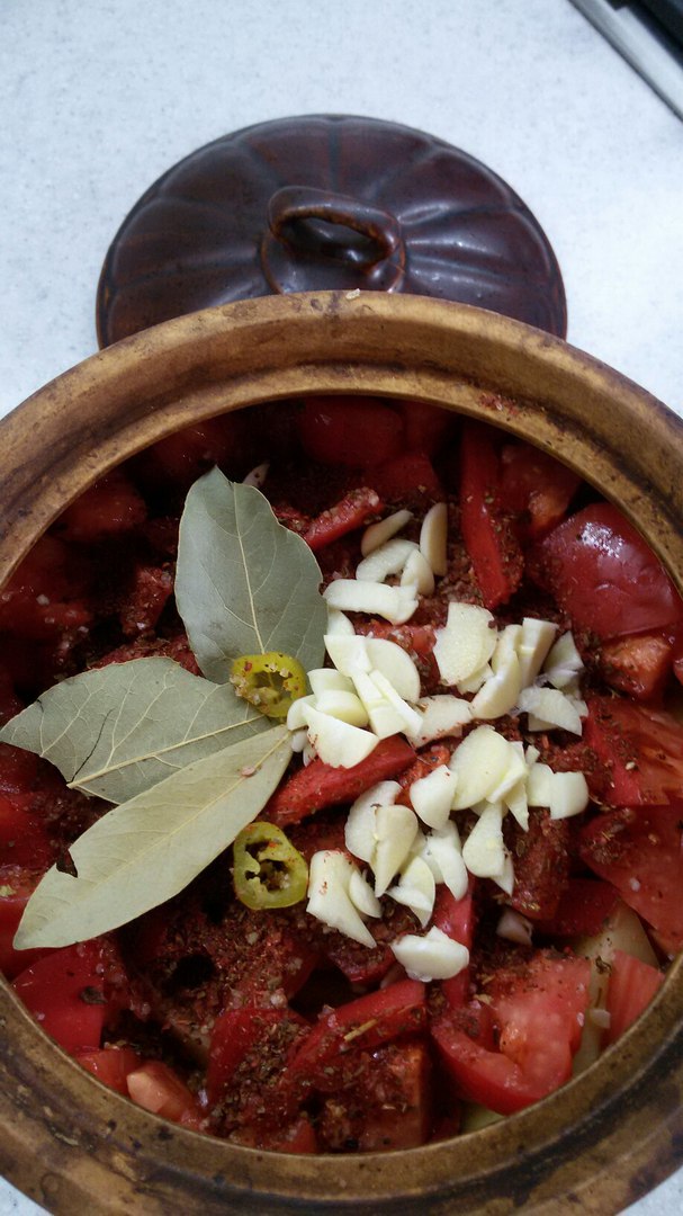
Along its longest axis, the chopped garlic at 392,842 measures 0.9 inches.
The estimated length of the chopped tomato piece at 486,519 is 1.8 inches.
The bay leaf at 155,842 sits 14.1 inches from the camera.
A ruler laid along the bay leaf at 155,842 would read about 3.1 inches.
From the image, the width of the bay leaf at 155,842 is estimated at 0.9 inches.
